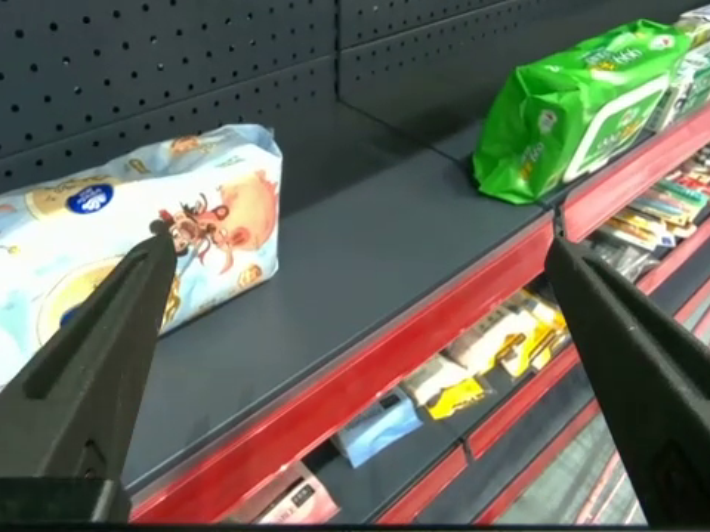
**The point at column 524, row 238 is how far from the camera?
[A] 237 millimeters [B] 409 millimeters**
[B] 409 millimeters

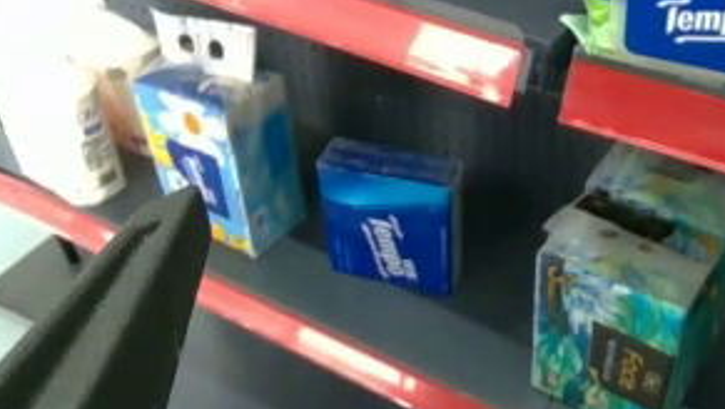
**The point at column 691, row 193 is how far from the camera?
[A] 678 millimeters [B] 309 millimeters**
[A] 678 millimeters

